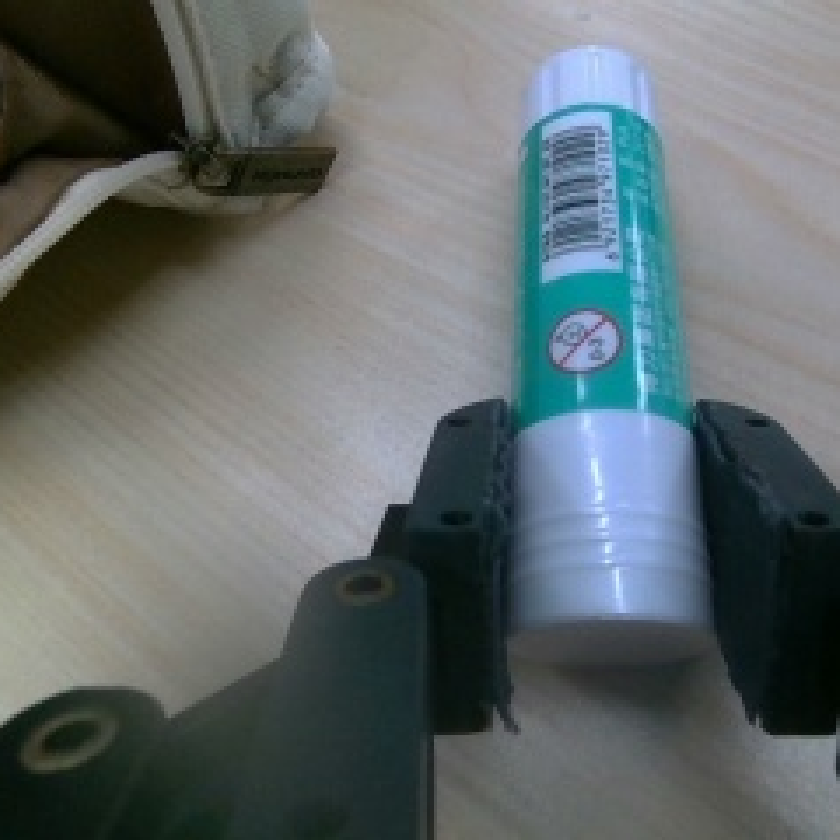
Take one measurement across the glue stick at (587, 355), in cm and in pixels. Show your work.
Real size ≈ 2.1 cm
Opposite edges: (516, 355), (684, 355)
Size in the image = 684 − 516 = 168 px
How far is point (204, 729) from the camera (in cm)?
6.0
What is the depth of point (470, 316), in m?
0.135
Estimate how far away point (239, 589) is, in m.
0.111
